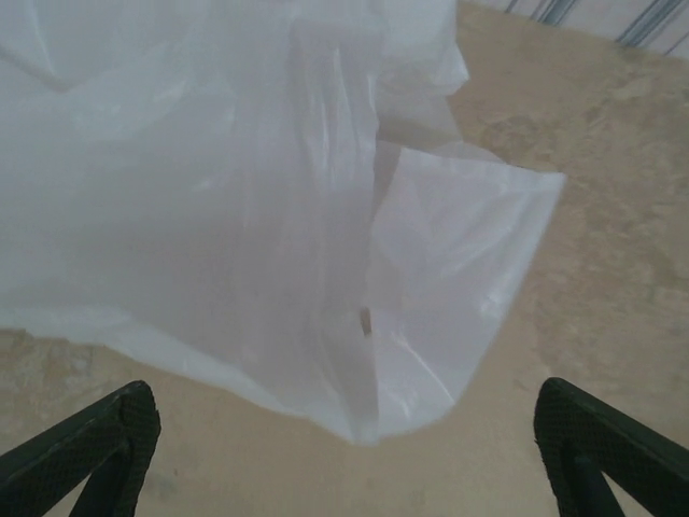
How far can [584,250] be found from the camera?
303 millimetres

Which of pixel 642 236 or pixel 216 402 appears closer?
pixel 216 402

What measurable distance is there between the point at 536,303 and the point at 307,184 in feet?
0.564

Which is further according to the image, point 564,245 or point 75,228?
point 564,245

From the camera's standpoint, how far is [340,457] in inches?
9.01

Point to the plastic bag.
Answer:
(214, 195)

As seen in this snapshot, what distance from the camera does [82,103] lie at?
24.8 centimetres

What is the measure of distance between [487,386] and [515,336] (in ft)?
0.127

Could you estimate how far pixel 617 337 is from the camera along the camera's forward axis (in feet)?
0.930

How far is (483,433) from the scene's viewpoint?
0.246 m

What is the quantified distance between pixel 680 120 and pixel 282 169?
0.361m

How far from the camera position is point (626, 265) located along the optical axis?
305 mm

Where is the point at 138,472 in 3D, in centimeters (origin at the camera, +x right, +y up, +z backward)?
(-4.4, -4.7, -9.0)

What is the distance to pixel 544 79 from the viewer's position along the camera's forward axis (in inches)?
13.97

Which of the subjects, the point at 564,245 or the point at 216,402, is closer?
the point at 216,402

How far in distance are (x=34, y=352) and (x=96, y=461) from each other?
184 mm

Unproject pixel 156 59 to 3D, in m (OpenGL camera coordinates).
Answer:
(-0.111, 0.118, -0.251)

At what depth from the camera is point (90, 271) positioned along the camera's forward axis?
0.761 feet
